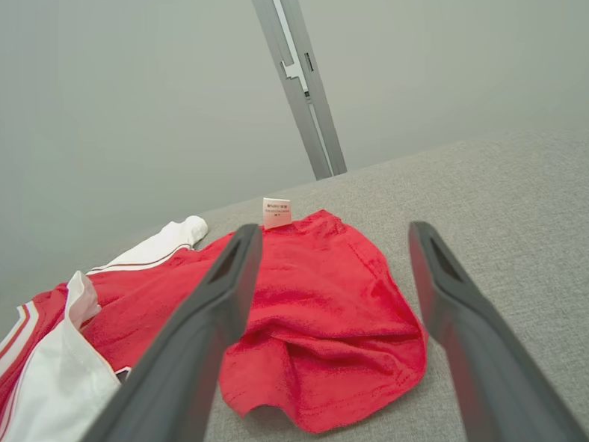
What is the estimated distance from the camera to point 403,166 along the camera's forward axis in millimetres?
465

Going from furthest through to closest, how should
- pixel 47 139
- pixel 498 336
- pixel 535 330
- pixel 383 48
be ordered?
pixel 47 139, pixel 383 48, pixel 535 330, pixel 498 336

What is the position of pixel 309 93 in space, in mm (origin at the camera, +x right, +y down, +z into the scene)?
(32, -259, 740)

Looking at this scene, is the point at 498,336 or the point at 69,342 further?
the point at 69,342

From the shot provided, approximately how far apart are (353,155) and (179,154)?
38.1 centimetres

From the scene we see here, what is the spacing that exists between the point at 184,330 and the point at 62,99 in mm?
886

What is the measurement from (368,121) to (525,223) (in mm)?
516

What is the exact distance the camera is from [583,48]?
63.1cm

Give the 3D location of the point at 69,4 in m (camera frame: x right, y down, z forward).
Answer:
(-0.420, -0.404, 0.686)

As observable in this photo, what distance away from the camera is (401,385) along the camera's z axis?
212 millimetres

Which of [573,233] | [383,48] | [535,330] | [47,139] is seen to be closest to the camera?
[535,330]

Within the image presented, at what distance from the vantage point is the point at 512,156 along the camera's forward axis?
0.388 m

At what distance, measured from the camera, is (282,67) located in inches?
28.21

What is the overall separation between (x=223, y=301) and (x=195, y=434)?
0.025m

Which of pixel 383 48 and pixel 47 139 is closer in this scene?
pixel 383 48

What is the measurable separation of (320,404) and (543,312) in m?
0.149

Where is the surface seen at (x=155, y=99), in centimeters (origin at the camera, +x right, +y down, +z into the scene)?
(-28.6, -25.0, 76.7)

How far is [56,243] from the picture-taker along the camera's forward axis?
97.0 centimetres

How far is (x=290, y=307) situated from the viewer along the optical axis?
0.847 feet

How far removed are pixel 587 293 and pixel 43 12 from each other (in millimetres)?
924

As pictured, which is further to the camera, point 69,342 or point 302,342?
point 69,342

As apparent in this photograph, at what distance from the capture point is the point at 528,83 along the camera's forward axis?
677mm

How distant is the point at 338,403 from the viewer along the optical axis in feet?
0.718
